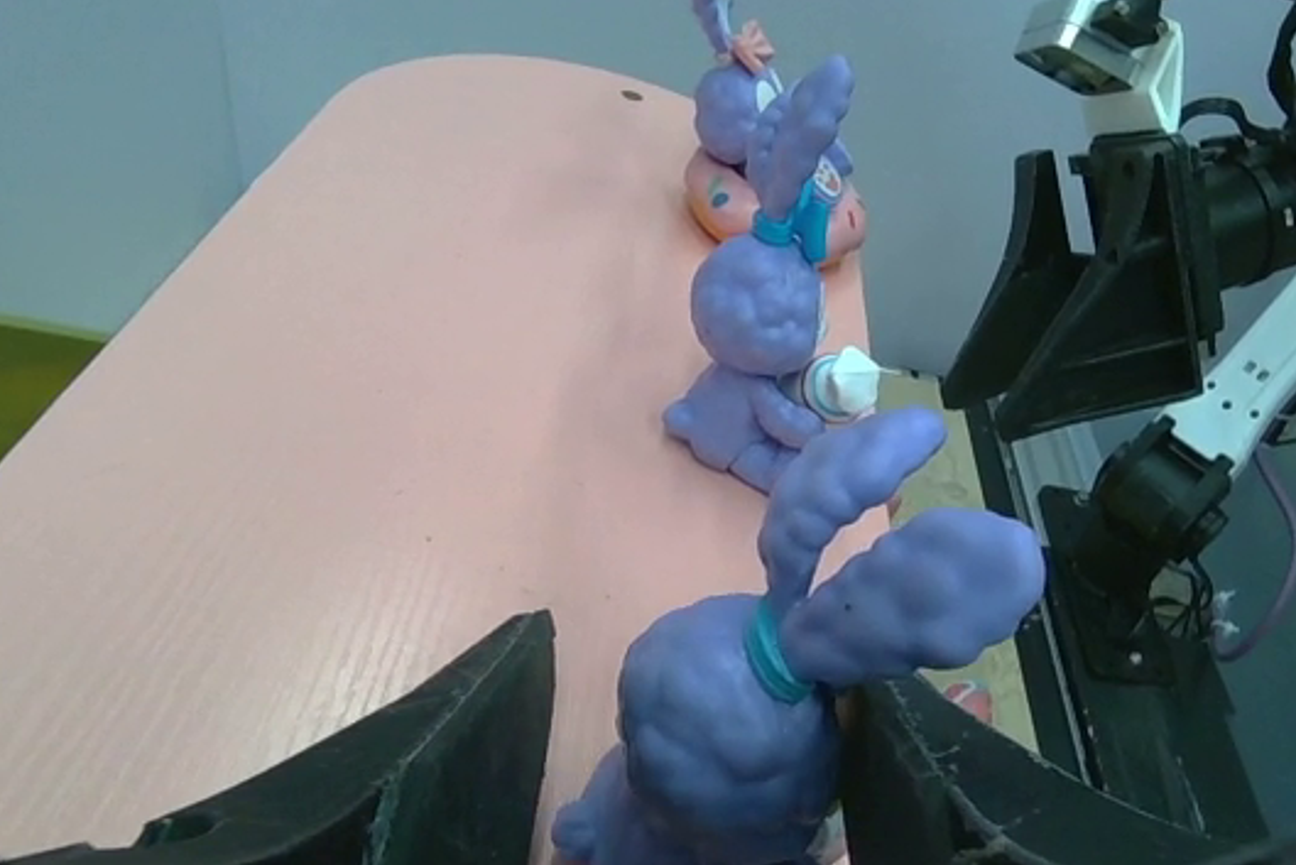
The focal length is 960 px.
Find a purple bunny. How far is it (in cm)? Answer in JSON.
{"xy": [758, 295], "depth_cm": 20.0}
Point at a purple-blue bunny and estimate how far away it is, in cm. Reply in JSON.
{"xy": [741, 82], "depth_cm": 28.2}
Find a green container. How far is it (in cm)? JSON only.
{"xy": [6, 368], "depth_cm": 48.1}
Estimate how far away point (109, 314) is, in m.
0.701
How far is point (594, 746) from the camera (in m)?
0.168
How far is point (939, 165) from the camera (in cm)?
84.7
